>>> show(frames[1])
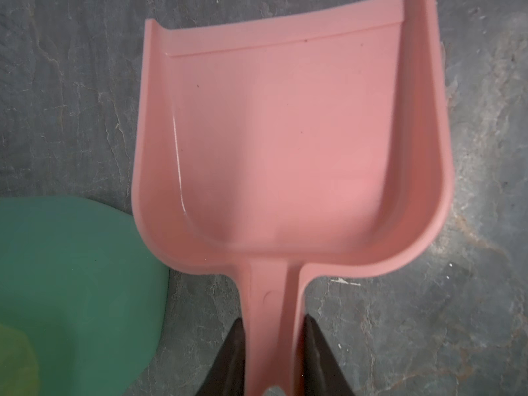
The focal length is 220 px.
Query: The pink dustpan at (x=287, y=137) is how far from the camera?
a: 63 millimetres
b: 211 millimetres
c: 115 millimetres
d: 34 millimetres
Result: c
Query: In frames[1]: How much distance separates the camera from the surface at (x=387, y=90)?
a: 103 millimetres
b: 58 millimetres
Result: a
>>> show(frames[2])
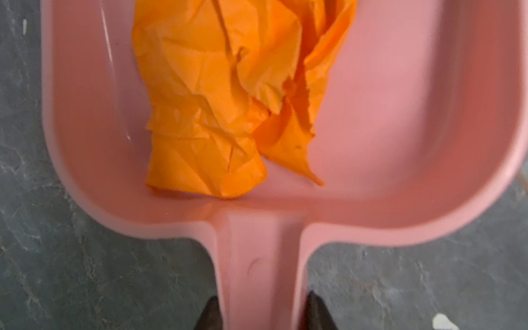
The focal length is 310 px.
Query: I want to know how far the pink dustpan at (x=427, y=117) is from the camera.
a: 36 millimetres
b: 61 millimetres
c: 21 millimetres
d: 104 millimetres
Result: d
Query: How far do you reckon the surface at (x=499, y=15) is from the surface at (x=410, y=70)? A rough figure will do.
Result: 27 millimetres.
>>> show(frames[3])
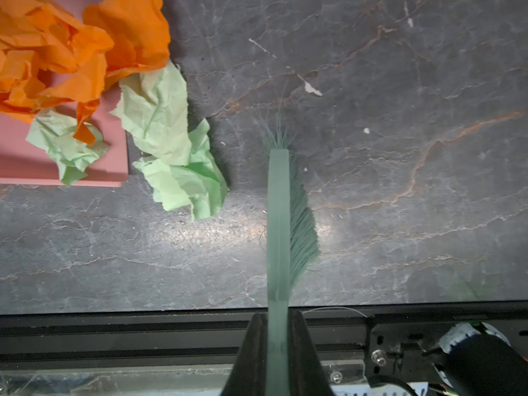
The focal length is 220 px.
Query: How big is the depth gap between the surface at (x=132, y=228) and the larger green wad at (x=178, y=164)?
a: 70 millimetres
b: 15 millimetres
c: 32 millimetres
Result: c
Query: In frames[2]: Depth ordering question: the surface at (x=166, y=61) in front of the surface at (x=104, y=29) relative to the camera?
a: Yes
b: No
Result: a
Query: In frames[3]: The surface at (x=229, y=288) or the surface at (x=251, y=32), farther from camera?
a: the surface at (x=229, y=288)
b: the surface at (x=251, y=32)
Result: a
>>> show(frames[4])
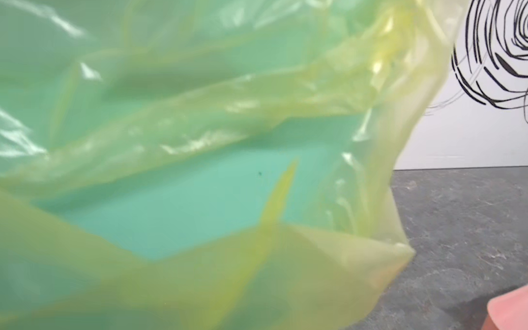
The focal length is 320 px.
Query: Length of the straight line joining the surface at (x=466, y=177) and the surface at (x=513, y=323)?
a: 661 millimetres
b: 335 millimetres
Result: b
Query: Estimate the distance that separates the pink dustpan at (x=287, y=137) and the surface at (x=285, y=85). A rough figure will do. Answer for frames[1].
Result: 25 millimetres.
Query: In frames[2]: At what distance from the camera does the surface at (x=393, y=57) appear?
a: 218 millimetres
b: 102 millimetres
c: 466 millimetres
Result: b
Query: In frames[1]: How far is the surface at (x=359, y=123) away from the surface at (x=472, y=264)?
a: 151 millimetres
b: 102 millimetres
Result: a
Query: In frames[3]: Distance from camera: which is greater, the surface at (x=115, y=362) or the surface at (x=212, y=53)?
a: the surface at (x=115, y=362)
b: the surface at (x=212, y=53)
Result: a
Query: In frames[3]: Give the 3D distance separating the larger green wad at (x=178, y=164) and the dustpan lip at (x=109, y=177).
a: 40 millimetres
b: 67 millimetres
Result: b
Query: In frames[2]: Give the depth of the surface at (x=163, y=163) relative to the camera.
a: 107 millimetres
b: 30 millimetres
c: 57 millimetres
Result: a
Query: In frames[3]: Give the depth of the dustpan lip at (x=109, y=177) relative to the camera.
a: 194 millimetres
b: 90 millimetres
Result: a
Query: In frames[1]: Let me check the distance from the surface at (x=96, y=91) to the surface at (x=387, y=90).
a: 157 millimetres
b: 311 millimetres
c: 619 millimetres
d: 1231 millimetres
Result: b
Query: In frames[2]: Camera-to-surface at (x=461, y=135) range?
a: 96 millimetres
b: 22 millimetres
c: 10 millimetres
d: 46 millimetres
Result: a
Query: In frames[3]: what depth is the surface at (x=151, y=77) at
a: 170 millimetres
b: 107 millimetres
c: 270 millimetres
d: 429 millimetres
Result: a
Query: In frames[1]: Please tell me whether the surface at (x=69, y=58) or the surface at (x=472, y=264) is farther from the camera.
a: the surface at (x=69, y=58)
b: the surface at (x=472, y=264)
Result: a
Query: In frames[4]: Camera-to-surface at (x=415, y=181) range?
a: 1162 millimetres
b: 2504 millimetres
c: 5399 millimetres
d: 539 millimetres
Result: d
